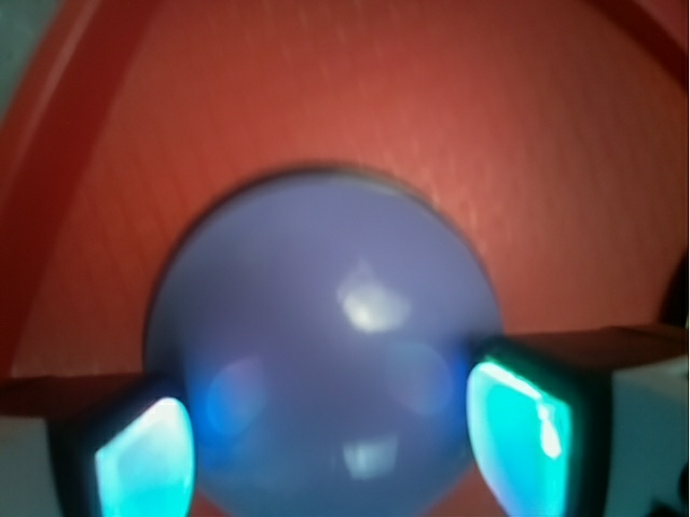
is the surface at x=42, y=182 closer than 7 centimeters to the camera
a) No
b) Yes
a
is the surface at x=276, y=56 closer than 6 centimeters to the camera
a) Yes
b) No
b
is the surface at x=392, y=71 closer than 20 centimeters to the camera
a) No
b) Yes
b
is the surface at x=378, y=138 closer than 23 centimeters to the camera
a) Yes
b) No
a
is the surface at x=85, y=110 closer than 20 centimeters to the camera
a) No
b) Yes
b
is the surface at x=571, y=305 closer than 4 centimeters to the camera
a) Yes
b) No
b
